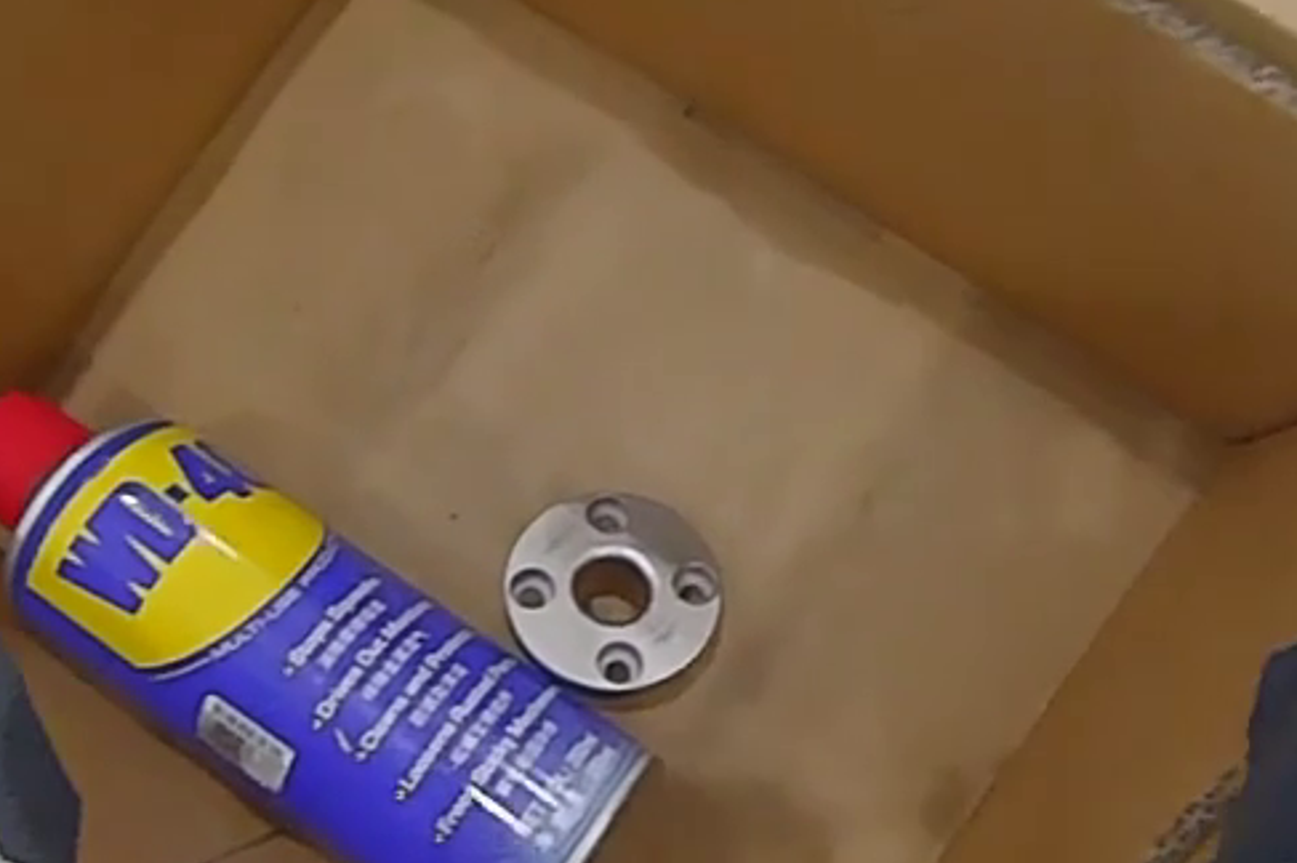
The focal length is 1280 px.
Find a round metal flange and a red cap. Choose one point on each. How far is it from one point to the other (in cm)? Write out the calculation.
Round metal flange: at (616, 592), depth ~ 34.0 cm
Red cap: at (1, 456), depth ~ 31.5 cm
Offset across the image ~ 15.6 cm
Depth offset = 34.0 - 31.5 = 2.5 cm
Total distance = sqrt(offset across the image**2 + depth offset**2) = sqrt(15.6**2 + 2.5**2) = 15.8 cm
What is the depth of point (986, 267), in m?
0.332
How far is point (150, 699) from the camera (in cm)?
30.1
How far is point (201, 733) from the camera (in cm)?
29.8
